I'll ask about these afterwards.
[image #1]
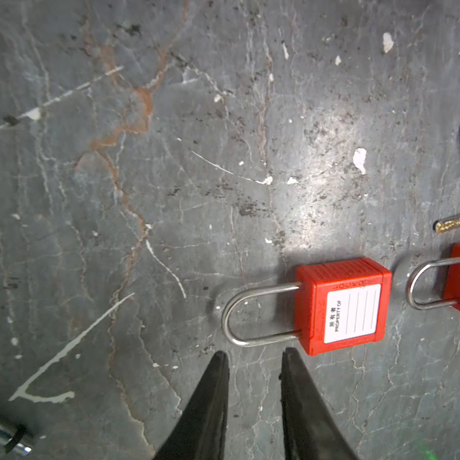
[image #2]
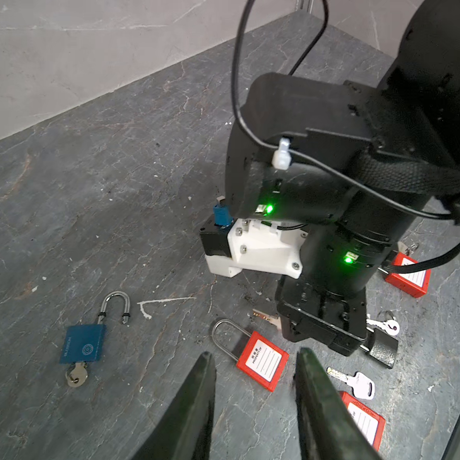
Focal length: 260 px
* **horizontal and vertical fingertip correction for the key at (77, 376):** 0.182 meters to the left and 0.168 meters down.
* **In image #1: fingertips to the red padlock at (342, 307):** 0.057 meters.
